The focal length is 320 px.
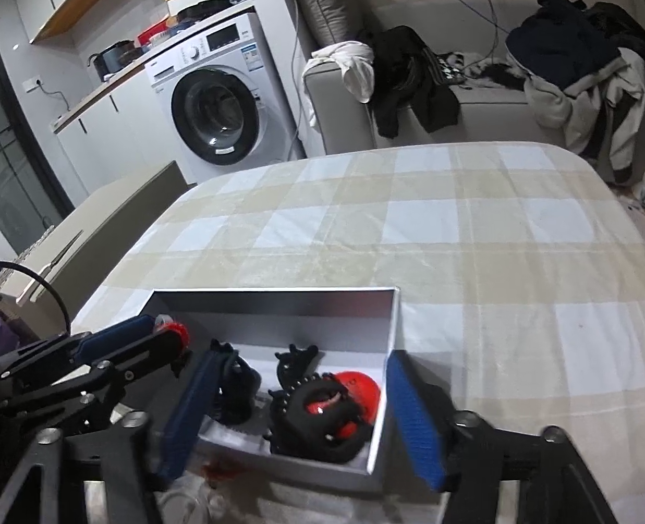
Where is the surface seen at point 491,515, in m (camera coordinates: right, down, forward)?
(0.035, 0.049, 0.042)

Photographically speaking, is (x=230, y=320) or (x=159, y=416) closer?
(x=159, y=416)

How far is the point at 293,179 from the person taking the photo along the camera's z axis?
46.9cm

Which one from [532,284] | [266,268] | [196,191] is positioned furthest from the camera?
[196,191]

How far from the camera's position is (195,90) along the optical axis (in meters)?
1.204

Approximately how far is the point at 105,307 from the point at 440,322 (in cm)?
39.1

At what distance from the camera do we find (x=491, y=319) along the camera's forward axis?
0.672ft

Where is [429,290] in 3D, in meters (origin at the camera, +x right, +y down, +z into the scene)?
(0.084, 0.022, 0.242)

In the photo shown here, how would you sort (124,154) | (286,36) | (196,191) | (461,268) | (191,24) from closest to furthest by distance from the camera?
1. (461,268)
2. (196,191)
3. (286,36)
4. (191,24)
5. (124,154)

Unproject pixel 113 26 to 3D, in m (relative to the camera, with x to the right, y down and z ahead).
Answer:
(-1.444, -1.706, 1.456)

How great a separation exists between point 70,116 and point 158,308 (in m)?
2.236

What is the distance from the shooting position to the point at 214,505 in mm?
148

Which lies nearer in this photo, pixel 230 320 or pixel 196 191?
pixel 230 320

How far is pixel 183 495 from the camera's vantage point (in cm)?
15.4

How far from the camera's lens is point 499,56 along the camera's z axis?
0.969 m

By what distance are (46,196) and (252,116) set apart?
172.3 centimetres

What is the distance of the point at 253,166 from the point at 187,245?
1075 mm

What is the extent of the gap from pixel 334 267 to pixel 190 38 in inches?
54.02

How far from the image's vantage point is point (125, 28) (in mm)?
1469

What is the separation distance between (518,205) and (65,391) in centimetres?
38.8

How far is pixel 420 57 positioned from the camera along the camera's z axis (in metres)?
0.999

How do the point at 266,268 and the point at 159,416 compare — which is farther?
the point at 266,268

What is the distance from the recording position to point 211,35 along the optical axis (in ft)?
3.374
